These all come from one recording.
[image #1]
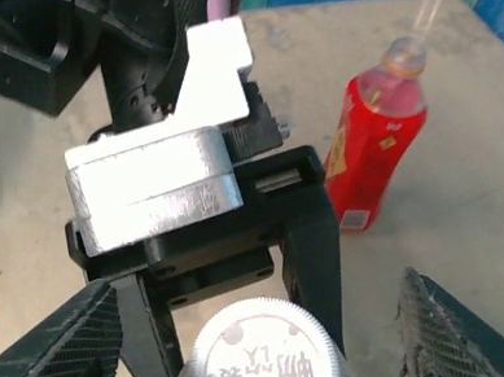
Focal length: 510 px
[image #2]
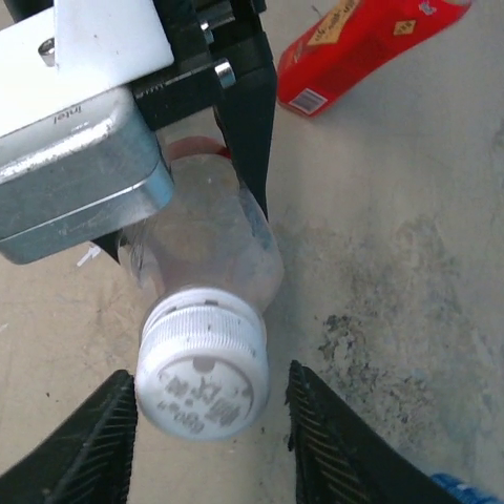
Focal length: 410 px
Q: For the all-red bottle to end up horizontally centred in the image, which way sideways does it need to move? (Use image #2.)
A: Left
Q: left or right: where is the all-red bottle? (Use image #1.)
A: Right
